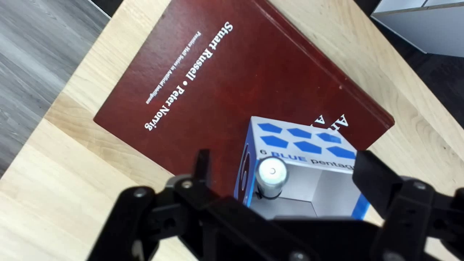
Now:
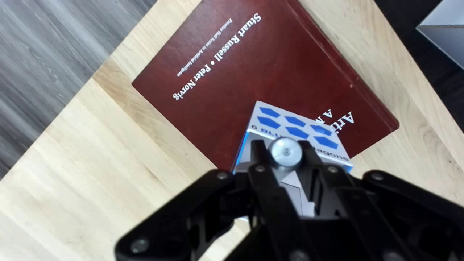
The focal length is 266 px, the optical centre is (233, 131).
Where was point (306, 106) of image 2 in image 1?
[296, 115]
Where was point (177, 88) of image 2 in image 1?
[148, 117]
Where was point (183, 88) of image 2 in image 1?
[155, 116]
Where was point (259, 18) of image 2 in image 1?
[230, 27]
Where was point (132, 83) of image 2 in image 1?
[94, 118]
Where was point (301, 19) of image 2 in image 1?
[277, 22]
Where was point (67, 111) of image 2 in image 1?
[19, 160]
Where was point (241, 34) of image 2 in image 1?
[213, 47]
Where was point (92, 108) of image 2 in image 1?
[50, 153]
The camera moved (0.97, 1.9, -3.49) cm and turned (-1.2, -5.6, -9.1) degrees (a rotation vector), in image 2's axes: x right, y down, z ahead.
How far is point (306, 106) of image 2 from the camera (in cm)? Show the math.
In image 1: (296, 115)
Lens distortion: small
Corrected for the turn = (296, 115) rotated by (1.2, 5.6, 9.1) degrees = (326, 121)
Parallax in x = 326 − 306 = 20 px
Pixels from centre = 326 − 233 = 93 px
Depth = (focal length × move right − pixels from centre × move ahead) / parallax = (266 × 0.97 − 93 × (-3.49)) / 20 = (258.02 − (-324.57)) / 20 = 582.59 / 20 = 29.1 cm
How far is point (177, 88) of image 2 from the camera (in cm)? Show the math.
In image 1: (148, 117)
Lens distortion: small
Corrected for the turn = (148, 117) rotated by (1.2, 5.6, 9.1) degrees = (179, 101)
Parallax in y = 101 − 88 = 13 px
Pixels from centre = 101 − 131 = -30 px
Depth = (focal length × move down − pixels from centre × move ahead) / parallax = (266 × 1.9 − (-30) × (-3.49)) / 13 = (505.4 − 104.7) / 13 = 400.7 / 13 = 30.8 cm
